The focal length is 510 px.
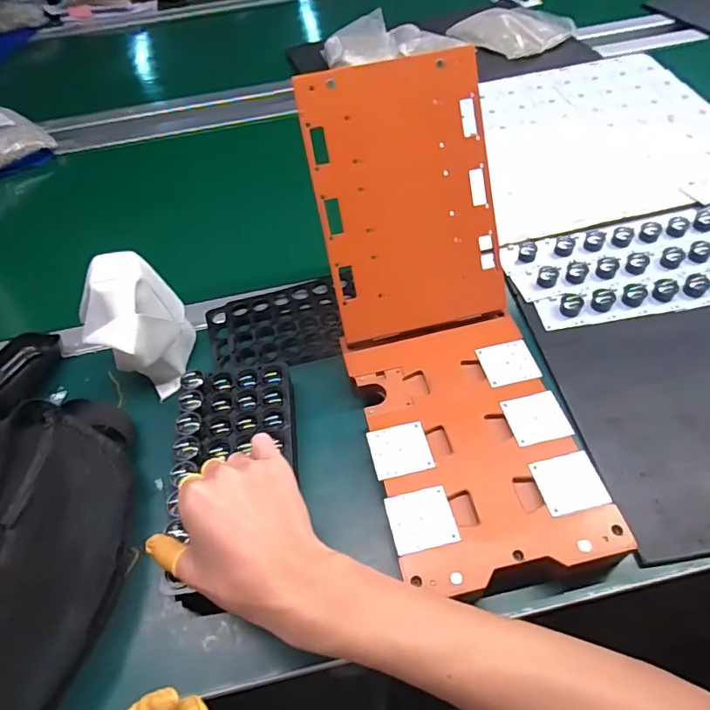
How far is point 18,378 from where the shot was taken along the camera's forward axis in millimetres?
526

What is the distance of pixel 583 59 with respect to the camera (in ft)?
2.83

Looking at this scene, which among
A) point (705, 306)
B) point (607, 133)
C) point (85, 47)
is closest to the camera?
point (705, 306)

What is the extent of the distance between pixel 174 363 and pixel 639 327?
1.560ft

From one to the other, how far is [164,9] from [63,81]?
0.31m

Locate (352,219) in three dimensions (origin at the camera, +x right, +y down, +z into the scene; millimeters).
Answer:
(-2, -121, 455)

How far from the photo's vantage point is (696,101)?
0.74 metres

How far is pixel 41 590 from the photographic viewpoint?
383mm

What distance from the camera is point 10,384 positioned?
1.711ft

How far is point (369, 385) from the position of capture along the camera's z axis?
468mm

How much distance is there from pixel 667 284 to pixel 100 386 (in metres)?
0.60

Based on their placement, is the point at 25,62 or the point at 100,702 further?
the point at 25,62

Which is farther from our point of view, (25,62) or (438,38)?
(25,62)

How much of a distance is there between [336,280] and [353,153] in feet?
0.36

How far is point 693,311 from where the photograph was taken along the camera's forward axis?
0.52m

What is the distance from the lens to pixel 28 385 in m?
0.53

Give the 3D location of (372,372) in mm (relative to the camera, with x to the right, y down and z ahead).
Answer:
(16, 16, 474)

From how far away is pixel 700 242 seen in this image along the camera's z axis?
55.9cm

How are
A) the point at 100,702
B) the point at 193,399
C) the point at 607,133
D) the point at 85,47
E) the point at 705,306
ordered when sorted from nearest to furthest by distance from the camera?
1. the point at 100,702
2. the point at 193,399
3. the point at 705,306
4. the point at 607,133
5. the point at 85,47

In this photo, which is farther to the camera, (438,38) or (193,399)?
(438,38)

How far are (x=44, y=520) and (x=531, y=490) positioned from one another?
388 millimetres

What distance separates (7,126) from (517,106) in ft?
2.64

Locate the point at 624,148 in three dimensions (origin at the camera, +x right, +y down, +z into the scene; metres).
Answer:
(0.367, -0.281, 0.691)
